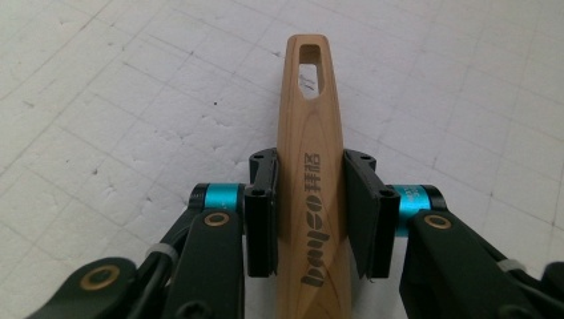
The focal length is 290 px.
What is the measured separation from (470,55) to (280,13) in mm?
97

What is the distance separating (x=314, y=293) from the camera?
0.236ft

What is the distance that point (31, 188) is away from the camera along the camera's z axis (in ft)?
0.371

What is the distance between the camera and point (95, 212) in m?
0.110

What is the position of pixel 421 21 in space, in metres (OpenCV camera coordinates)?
(0.071, -0.071, 0.148)

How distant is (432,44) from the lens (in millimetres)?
143

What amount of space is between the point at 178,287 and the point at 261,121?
0.284ft

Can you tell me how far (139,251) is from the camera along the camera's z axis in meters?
0.105

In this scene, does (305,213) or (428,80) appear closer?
(305,213)

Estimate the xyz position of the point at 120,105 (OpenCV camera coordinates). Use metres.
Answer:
(-0.072, -0.024, 0.127)

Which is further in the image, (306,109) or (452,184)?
(452,184)

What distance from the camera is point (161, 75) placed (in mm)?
133

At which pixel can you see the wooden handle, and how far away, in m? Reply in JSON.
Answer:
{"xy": [310, 165], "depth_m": 0.081}

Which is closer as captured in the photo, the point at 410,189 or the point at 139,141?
the point at 410,189

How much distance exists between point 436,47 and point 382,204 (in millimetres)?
114

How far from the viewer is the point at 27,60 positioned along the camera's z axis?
0.443ft

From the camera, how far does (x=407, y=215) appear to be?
0.072 meters

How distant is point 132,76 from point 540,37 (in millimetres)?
202
